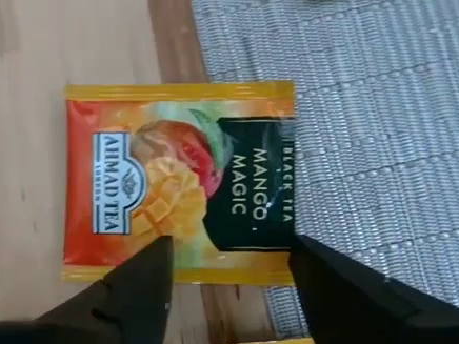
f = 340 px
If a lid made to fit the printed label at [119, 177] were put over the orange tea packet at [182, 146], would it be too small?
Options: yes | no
yes
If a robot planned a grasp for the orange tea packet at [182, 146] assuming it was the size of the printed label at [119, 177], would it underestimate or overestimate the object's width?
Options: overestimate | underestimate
underestimate
